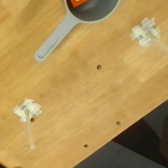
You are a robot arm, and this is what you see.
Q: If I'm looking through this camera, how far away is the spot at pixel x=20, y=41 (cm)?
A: 50.9 centimetres
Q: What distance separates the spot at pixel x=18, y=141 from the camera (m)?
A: 0.592 metres
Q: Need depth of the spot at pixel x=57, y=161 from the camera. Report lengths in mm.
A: 637 millimetres
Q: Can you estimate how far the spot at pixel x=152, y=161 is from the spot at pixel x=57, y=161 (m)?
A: 0.528 metres
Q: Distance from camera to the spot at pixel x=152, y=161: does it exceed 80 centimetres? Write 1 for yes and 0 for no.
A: 1
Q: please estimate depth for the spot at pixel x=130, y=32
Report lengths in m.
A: 0.559 metres
